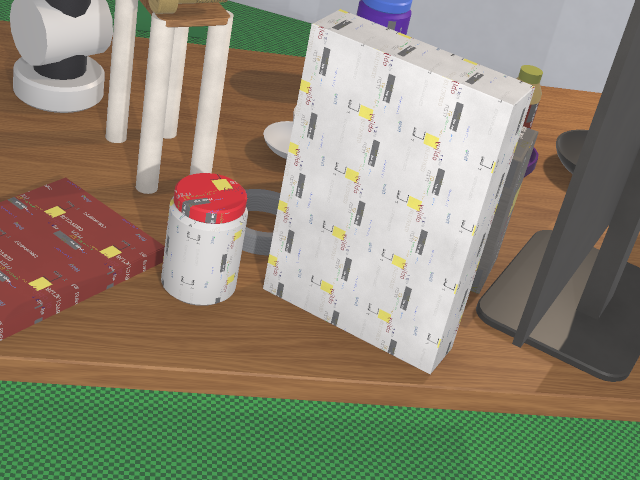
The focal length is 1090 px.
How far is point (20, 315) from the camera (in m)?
0.991
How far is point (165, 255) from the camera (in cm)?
106.6
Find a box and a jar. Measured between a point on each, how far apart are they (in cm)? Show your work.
Box: at (391, 185), depth ≈ 98.1 cm
Jar: at (204, 239), depth ≈ 102.5 cm
Difference across the image ≈ 18.0 cm
Depth difference = 102.5 − 98.1 = 4.4 cm
Straight-line distance = √(difference across the image² + depth difference²) = √(18.0² + 4.4²) = 18.5 cm
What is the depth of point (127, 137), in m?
1.316
